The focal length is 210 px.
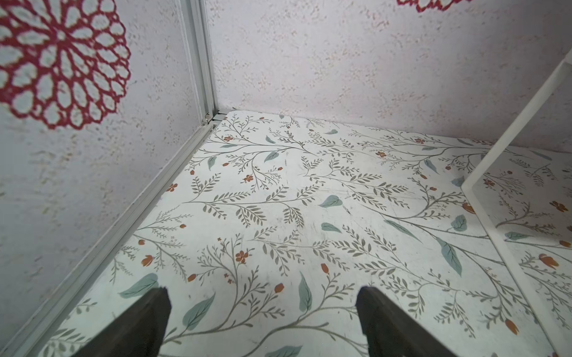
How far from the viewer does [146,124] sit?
0.310m

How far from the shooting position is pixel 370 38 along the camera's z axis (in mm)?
378

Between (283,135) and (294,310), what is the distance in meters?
0.272

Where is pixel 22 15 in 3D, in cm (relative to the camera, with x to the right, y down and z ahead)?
(-23.0, -13.4, 16.2)

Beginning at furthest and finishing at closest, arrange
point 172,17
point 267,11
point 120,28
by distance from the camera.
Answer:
point 267,11 > point 172,17 > point 120,28

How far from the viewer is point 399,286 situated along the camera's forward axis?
0.209 m

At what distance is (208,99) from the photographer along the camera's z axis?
43.6cm

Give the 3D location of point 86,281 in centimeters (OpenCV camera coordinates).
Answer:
(-19.0, 9.3, 18.3)

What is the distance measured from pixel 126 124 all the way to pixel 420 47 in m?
0.483

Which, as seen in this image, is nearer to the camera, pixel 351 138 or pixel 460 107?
pixel 351 138

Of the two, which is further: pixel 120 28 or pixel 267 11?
pixel 267 11

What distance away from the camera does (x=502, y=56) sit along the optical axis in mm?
373

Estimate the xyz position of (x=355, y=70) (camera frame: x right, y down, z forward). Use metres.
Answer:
(0.129, -0.192, 0.410)

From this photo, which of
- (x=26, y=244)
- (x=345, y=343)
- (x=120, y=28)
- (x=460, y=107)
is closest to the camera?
(x=345, y=343)

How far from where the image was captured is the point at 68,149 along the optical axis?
217 millimetres

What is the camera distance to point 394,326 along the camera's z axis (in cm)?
7.3

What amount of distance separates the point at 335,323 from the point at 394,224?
0.134 meters

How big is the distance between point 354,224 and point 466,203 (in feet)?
0.526

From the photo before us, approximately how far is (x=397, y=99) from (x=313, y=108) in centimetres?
16.2

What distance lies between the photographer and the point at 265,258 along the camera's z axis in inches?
8.44

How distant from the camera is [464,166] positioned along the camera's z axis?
350mm

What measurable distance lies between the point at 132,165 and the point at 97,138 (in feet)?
0.206

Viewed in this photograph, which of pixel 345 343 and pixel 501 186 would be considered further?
pixel 501 186
